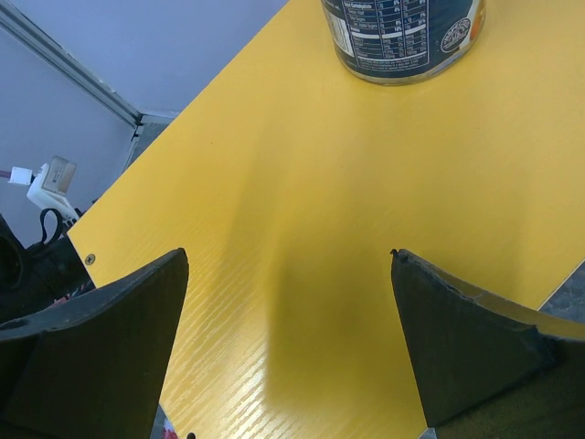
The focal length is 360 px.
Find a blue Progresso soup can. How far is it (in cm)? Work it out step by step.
Position in the image: (390, 41)
Edges: (335, 42), (473, 42)
Apparent size = 473 − 335 = 138 px
Actual size ≈ 7.2 cm
Depth = focal length × actual size ÷ apparent size = 360 × 7.2 ÷ 138 = 18.8 cm
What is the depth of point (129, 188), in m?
0.246
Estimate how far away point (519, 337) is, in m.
0.066
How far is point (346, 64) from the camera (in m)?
0.209
